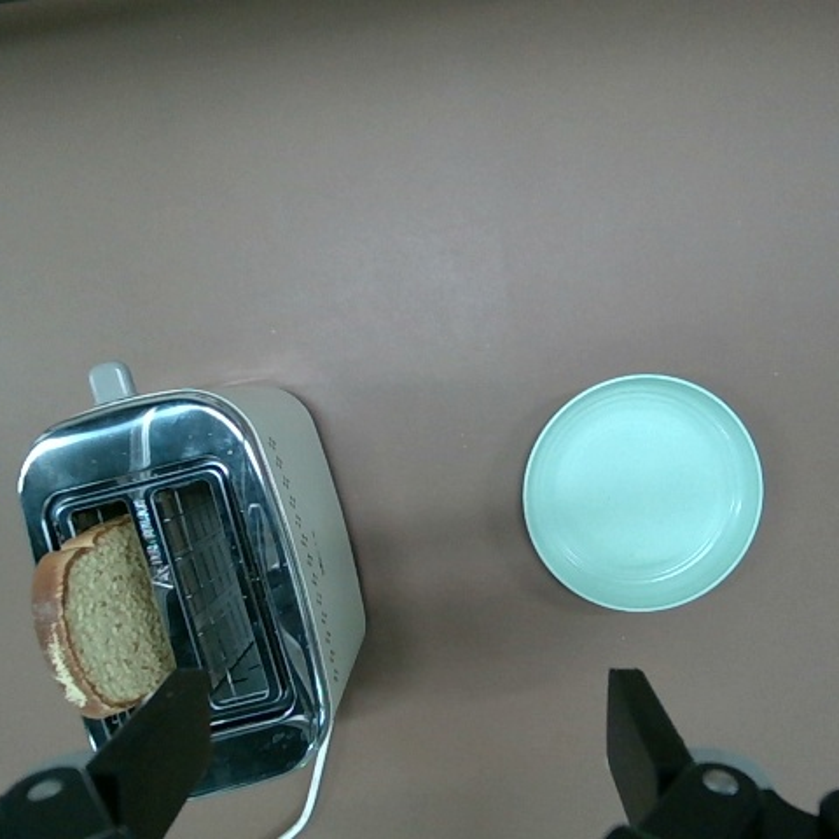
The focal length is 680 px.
Prompt: In this image, is the pale green plate near (x=644, y=493) narrower than 4 in? (yes/no)
Response: no

Prompt: Which would the camera see as farther away: the bread slice near (x=107, y=612) or the pale green plate near (x=644, y=493)?
Response: the pale green plate

